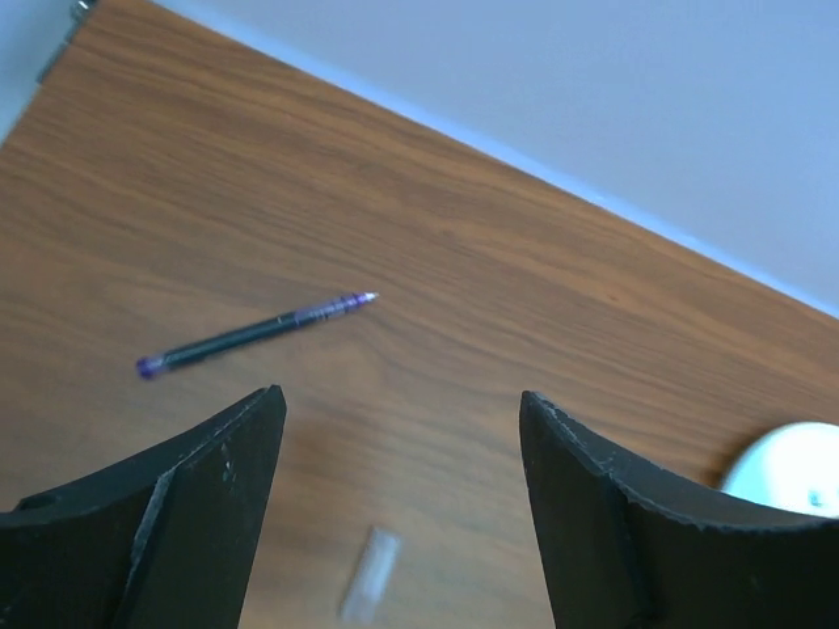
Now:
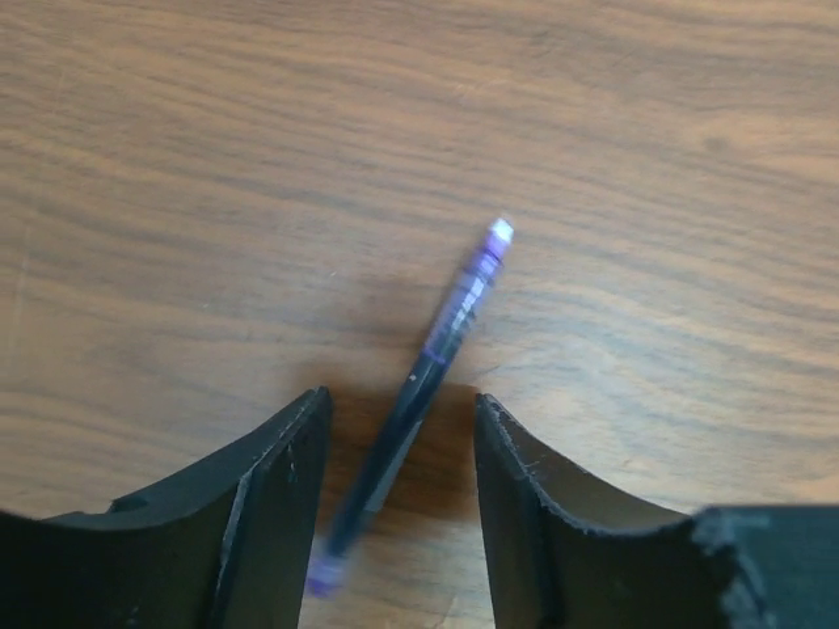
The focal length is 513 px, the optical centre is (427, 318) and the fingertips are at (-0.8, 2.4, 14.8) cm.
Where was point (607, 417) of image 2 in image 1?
[376, 365]
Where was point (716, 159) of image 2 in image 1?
[447, 241]
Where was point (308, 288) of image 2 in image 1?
[214, 269]
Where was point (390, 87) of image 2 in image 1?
[278, 174]
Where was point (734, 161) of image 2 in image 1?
[456, 243]
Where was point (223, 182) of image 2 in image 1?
[171, 203]
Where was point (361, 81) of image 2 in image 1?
[262, 168]
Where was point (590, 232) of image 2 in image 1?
[377, 265]
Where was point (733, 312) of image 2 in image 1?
[451, 319]
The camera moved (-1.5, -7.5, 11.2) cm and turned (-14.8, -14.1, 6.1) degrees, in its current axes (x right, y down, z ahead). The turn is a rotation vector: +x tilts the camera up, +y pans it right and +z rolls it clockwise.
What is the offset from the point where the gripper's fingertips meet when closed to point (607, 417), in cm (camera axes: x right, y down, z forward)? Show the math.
In image 1: (376, 365)
Lens distortion: small
Without the rotation = (376, 365) rotated by (14.8, 14.1, -6.1) degrees = (502, 229)
Parallax in y = 229 - 417 = -188 px
Pixels from centre = 229 - 318 = -89 px
Depth = (focal length * move down - pixels from centre * move ahead) / parallax = (513 * (-7.5) - (-89) * 11.2) / (-188) = (-3847.5 - (-996.8)) / (-188) = -2850.7 / (-188) = 15.2 cm
Right of the camera = (x - centre x) * depth / focal length = (607 - 427) * 15.2 / 513 = 5.3 cm
Down from the camera = (y - centre y) * depth / focal length = (417 - 318) * 15.2 / 513 = 2.9 cm
From the fingertips = (right, down, depth) - fingertips = (5.3, 2.9, 15.2) - (-0.8, 2.4, 14.8) = (6.1, 0.5, 0.4) cm
Between the fingers? no
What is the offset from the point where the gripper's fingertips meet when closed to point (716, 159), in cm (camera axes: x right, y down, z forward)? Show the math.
In image 1: (447, 241)
Lens distortion: small
Without the rotation = (447, 241) rotated by (14.8, 14.1, -6.1) degrees = (568, 81)
Parallax in x = 568 - 716 = -148 px
Pixels from centre = 568 - 427 = 141 px
Depth = (focal length * move right - pixels from centre * move ahead) / parallax = (513 * (-1.5) - 141 * 11.2) / (-148) = (-769.5 - 1579.2) / (-148) = -2348.7 / (-148) = 15.9 cm
Right of the camera ≈ 9.1 cm
Down from the camera ≈ -5.0 cm
From the fingertips = (right, down, depth) - fingertips = (9.1, -5.0, 15.9) - (-0.8, 2.4, 14.8) = (9.9, -7.4, 1.1) cm
Between the fingers? no
